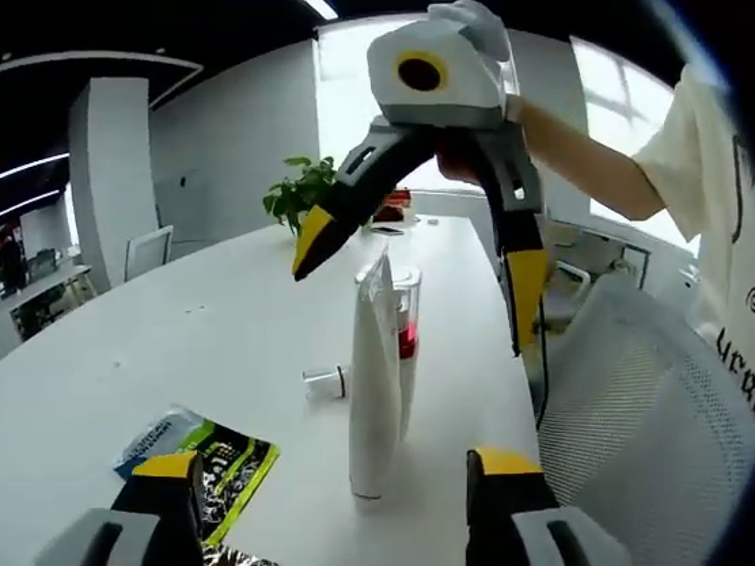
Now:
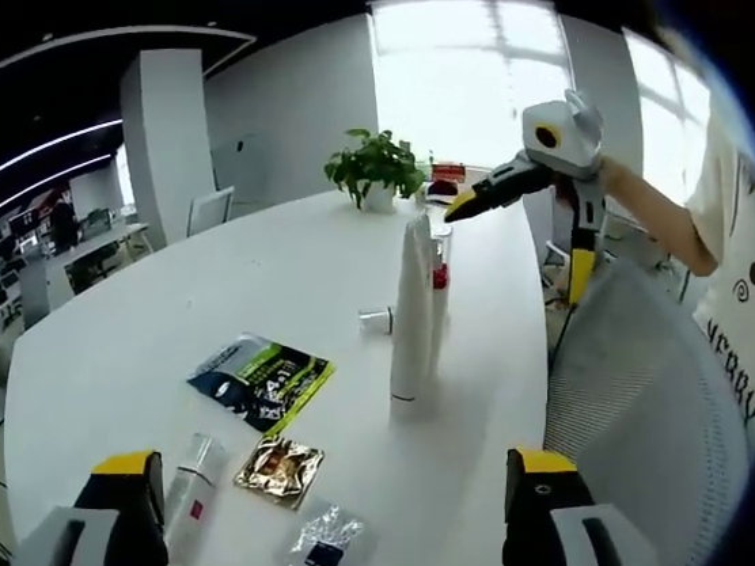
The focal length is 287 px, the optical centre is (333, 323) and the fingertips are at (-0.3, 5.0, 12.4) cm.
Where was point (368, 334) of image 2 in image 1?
[316, 401]
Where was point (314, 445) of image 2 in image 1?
[265, 556]
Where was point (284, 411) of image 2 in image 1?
[224, 512]
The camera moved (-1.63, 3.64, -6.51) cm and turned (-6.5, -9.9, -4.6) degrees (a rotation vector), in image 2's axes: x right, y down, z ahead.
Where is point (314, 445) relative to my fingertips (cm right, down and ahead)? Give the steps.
Same point in image 1: (265, 556)
Lens distortion: too large to triangulate
Depth by eye ≈ 24.5 cm
Right of the camera ≈ -1.8 cm
Down from the camera ≈ 11.2 cm
From the fingertips = (right, down, depth) - fingertips = (-1.8, 11.2, 24.5) - (-0.3, 5.0, 12.4) = (-1.5, 6.2, 12.1) cm
Would the fingertips close on that exact spot? no
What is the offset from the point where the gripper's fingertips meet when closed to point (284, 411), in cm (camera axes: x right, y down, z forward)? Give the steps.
Same point in image 1: (224, 512)
Lens distortion: too large to triangulate
Depth by eye ≈ 28.1 cm
Right of the camera ≈ -5.0 cm
Down from the camera ≈ 9.1 cm
From the fingertips = (right, down, depth) - fingertips = (-5.0, 9.1, 28.1) - (-0.3, 5.0, 12.4) = (-4.7, 4.1, 15.7) cm
Would the fingertips close on that exact spot? no
